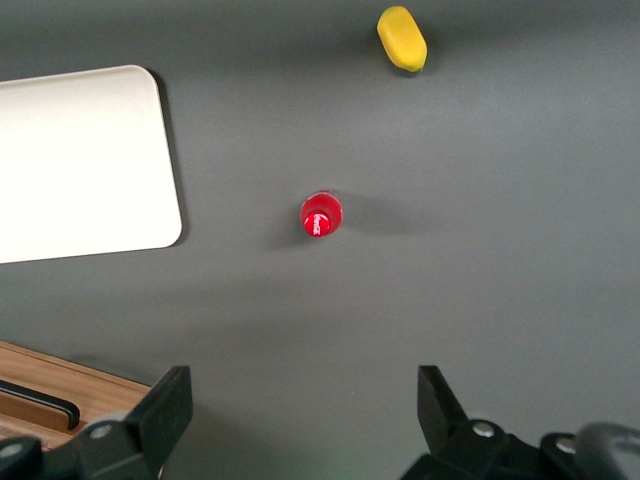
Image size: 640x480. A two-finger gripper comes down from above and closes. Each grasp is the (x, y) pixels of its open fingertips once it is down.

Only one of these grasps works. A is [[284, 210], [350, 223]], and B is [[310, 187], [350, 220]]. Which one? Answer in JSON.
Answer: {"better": "A", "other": "slips"}

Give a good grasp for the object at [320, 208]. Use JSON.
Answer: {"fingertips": [[299, 202], [341, 225]]}

